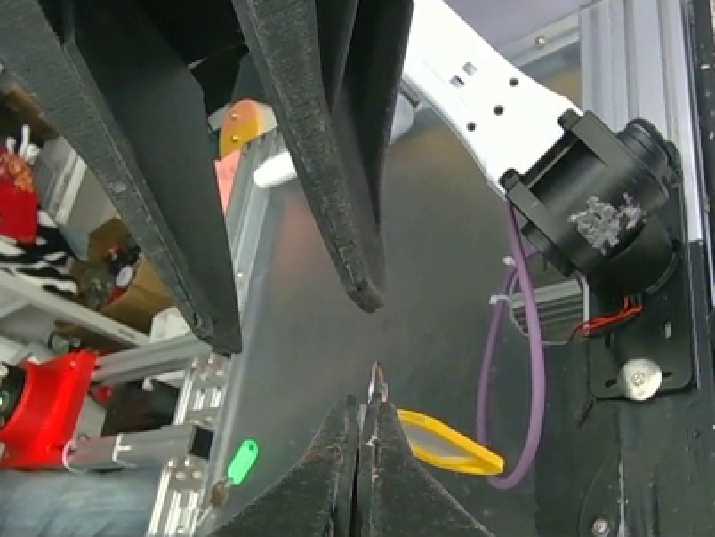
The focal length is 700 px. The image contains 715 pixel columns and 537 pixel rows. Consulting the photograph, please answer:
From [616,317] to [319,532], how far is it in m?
0.443

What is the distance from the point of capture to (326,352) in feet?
2.242

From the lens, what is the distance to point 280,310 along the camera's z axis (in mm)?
766

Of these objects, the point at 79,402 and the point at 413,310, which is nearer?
the point at 413,310

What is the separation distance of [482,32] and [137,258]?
158.5 centimetres

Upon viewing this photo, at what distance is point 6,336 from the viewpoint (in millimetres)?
2178

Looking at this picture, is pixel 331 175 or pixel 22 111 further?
pixel 22 111

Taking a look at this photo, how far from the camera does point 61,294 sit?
197.5cm

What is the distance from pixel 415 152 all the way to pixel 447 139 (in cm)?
4.0

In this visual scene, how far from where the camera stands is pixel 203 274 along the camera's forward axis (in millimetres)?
140

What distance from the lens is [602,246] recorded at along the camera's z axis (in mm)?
397

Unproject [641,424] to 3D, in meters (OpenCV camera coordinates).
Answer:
(0.186, 0.102, 0.441)

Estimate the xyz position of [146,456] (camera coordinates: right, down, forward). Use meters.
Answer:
(-0.232, 0.208, 0.769)

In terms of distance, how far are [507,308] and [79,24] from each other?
1.538 ft

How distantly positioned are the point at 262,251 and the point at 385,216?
0.193 meters

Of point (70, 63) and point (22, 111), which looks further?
point (22, 111)

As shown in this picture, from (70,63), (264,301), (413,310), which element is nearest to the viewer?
(70,63)

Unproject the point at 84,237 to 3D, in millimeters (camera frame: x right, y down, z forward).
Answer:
(-759, -83, 1996)

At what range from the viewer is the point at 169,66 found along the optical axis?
15.7 cm

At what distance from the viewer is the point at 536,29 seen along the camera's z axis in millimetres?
699

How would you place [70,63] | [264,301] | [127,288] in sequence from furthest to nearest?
1. [127,288]
2. [264,301]
3. [70,63]

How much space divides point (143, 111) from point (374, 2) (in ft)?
0.196

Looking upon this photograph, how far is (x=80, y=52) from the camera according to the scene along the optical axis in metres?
0.123
